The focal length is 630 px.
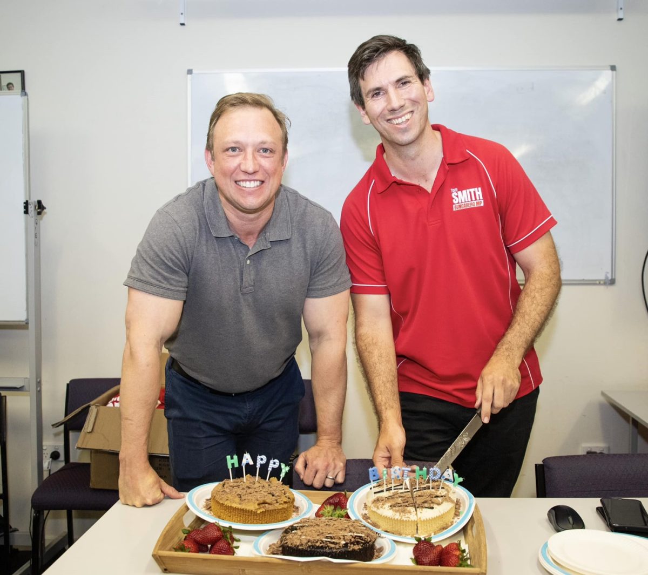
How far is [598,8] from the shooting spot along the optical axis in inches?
120

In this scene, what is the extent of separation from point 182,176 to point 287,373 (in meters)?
1.58

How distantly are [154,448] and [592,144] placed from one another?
97.4 inches

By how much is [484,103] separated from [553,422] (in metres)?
1.64

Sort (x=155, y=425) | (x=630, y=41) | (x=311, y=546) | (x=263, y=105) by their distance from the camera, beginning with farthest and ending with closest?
(x=630, y=41) → (x=155, y=425) → (x=263, y=105) → (x=311, y=546)

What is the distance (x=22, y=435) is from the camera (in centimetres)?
333

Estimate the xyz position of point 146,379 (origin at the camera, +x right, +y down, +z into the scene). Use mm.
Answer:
(-450, 233, 1586)

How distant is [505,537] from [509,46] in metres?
2.51

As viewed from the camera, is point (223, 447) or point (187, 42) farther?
point (187, 42)

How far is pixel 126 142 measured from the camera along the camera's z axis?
126 inches

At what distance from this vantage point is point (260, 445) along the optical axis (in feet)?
6.37

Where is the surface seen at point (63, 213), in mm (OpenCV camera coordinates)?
(-1348, -383, 3244)

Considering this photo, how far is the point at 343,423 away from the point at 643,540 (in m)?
2.02

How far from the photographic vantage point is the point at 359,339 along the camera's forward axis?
80.3 inches

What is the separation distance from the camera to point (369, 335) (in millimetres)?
2023

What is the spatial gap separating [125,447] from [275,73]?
2.17 meters

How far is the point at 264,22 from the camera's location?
3.13m

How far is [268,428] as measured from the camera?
1937 mm

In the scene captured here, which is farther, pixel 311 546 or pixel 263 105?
pixel 263 105

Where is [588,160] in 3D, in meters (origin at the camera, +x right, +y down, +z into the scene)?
(1.30, -0.62, 3.07)

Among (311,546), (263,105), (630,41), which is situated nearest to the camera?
(311,546)

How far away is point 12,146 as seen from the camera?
2904 millimetres

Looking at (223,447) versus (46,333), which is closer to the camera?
(223,447)
